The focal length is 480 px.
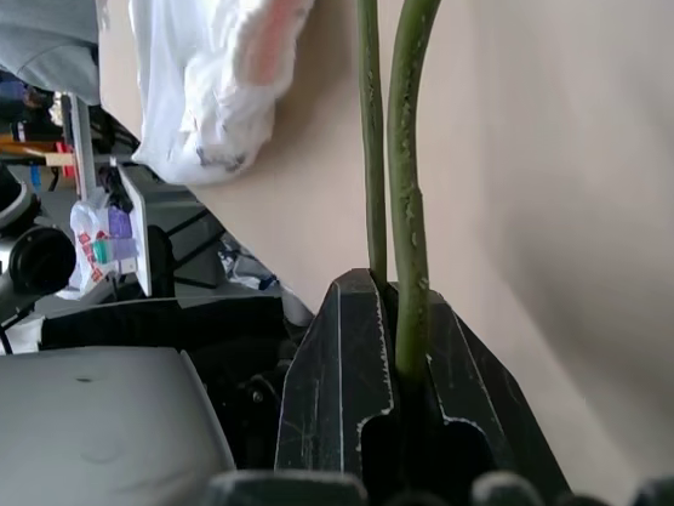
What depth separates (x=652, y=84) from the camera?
8.8cm

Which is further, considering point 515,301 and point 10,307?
point 10,307

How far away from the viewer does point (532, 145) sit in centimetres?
11.0

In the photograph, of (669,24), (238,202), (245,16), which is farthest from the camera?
(238,202)

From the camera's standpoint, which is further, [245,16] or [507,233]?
[245,16]

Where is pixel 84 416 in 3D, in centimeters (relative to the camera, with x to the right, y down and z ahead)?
(-14.2, 9.2, 26.7)

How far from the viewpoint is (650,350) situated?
0.094 metres

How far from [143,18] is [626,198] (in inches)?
14.31

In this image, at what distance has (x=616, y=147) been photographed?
0.094m

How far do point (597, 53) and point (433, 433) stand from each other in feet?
0.270

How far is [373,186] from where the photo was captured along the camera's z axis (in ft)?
0.312

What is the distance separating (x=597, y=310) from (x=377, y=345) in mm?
63

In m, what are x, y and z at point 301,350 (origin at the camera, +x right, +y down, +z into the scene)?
(-0.005, 0.014, 0.069)

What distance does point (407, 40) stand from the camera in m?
0.065

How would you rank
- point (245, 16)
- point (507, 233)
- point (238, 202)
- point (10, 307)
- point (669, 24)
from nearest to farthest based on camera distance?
point (669, 24) → point (507, 233) → point (245, 16) → point (238, 202) → point (10, 307)

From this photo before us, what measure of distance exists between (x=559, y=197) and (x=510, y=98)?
0.026 meters

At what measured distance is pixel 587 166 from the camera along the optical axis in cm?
10.0

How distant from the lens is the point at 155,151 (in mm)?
361

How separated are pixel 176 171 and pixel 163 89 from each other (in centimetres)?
6.2

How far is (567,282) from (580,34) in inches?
2.06

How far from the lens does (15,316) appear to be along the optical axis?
436 mm

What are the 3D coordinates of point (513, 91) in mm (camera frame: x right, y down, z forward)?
(42, -38, 112)

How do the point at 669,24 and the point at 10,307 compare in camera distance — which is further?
the point at 10,307
